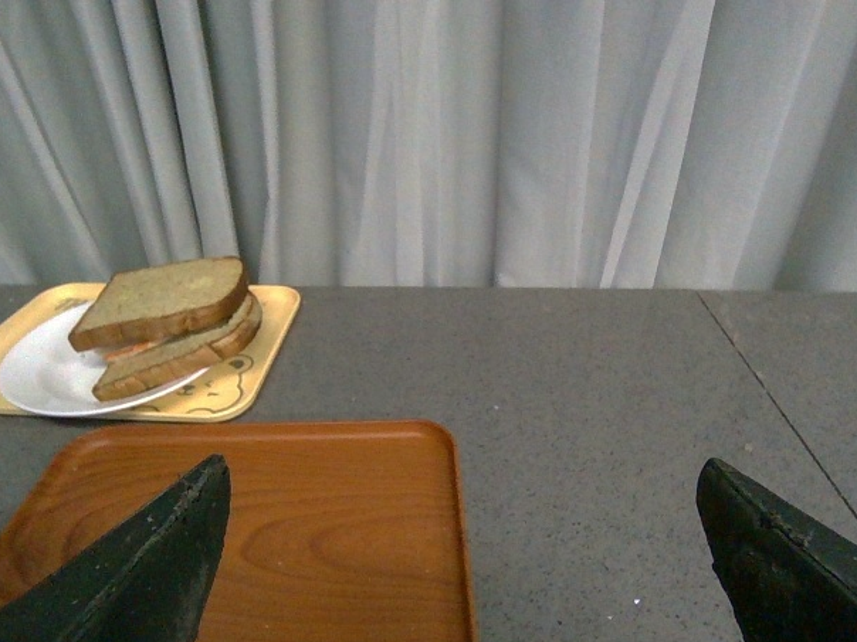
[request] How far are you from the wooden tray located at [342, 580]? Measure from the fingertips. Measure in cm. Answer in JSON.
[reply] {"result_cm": 28.2}
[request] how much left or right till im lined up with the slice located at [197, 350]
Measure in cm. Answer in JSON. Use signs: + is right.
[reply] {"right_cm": -18.9}
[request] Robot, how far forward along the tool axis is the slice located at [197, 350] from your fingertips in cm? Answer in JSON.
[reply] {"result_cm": 32.1}
